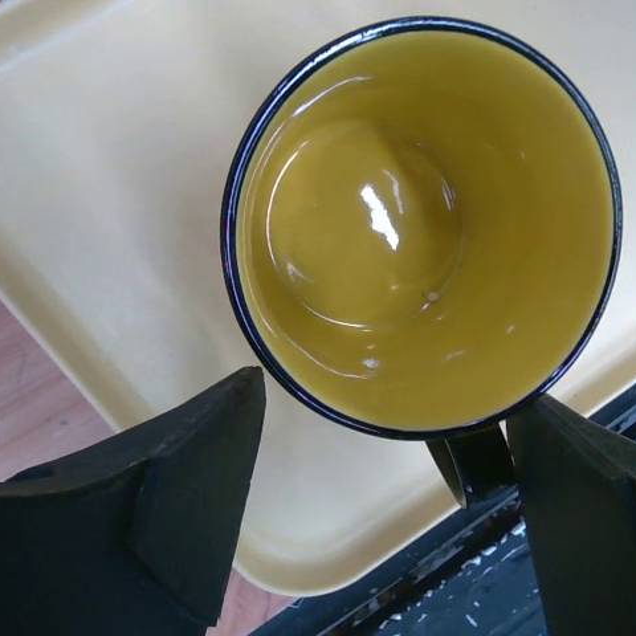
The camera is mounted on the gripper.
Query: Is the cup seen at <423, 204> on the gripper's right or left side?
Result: right
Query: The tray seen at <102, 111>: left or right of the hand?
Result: left
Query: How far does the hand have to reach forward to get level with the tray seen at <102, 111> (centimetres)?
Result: 7.0 centimetres
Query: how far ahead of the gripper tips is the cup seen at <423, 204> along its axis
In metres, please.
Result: 0.068 metres
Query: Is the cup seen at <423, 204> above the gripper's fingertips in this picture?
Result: yes
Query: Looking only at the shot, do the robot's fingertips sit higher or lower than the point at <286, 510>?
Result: higher
